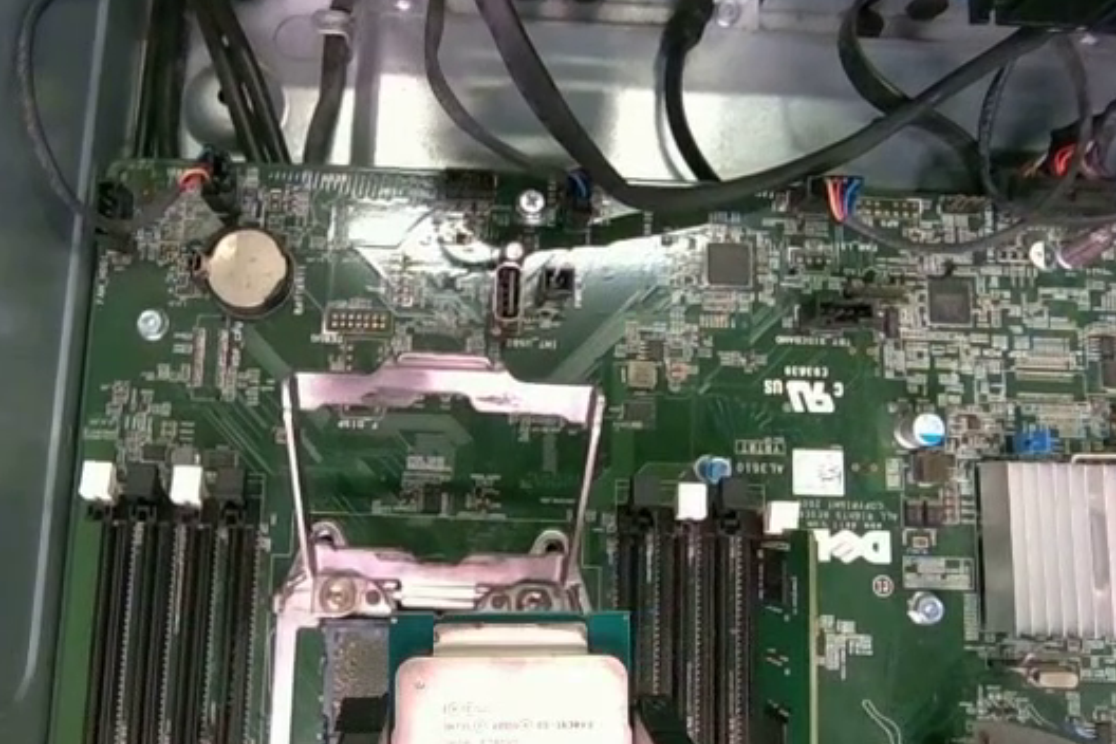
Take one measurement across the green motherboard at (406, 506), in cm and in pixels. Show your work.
Real size ≈ 22.0 cm
Opposite edges: (79, 506), (979, 506)
Apparent size = 979 − 79 = 900 px
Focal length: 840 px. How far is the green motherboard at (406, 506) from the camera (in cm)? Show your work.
Distance = focal length × real size ÷ apparent size = 840 × 22.0 ÷ 900 = 20.5 cm
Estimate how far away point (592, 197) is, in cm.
21.5
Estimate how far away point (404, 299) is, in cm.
21.4
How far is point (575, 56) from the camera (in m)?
0.239
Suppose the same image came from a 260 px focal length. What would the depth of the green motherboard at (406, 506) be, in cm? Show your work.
Distance = focal length × real size ÷ apparent size = 260 × 22.0 ÷ 900 = 6.4 cm
